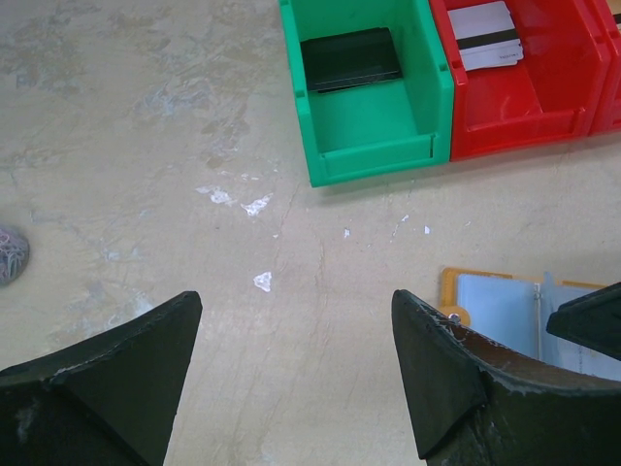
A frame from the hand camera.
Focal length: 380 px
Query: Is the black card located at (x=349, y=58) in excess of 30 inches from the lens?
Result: No.
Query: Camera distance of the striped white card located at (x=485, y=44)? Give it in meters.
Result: Roughly 0.367 meters from the viewpoint.
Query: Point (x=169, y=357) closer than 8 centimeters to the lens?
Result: No.
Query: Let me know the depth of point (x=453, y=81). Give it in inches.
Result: The camera is 11.2 inches from point (x=453, y=81).
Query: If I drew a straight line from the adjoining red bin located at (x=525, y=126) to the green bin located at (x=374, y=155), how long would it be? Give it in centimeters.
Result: Somewhere around 12.8 centimeters.
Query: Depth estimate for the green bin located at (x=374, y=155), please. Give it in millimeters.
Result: Maybe 313 millimeters.
